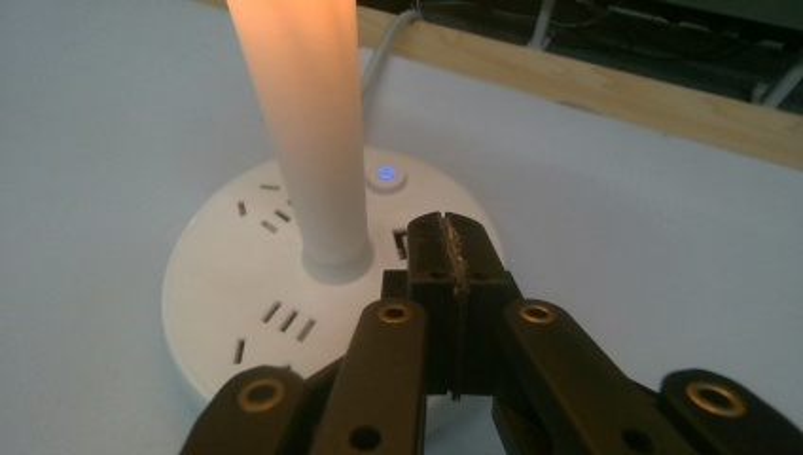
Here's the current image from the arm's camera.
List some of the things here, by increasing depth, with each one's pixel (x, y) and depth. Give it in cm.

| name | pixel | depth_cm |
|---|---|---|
| white round power strip | [239, 294] | 13.0 |
| white cable | [370, 72] | 26.4 |

